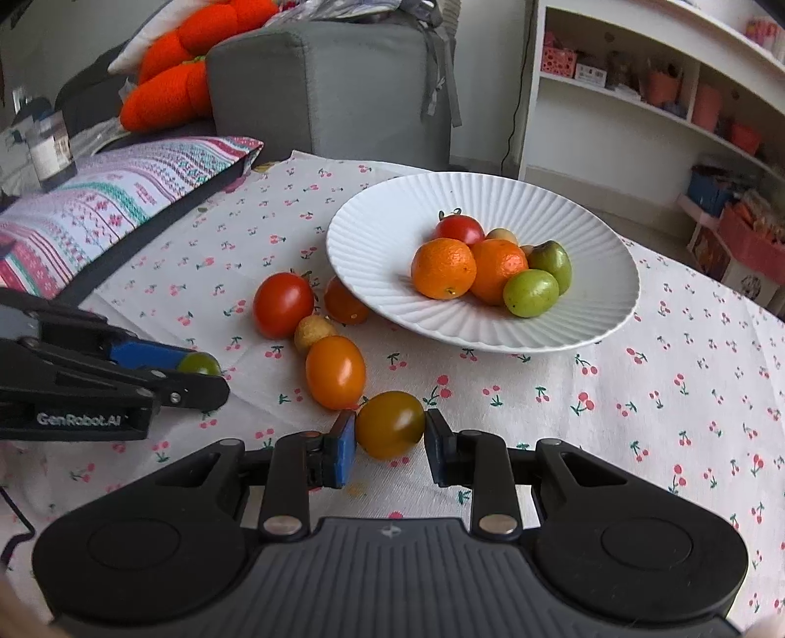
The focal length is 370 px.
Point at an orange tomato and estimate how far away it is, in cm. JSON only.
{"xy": [333, 364], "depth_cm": 17.7}
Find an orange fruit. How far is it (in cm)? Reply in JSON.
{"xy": [442, 264], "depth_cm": 19.8}
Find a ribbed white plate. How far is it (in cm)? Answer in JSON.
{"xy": [377, 231], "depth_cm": 25.6}
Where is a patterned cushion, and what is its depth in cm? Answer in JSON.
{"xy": [96, 222], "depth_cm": 26.4}
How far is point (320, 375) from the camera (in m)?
0.176
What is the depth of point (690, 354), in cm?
21.0
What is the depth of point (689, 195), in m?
0.899
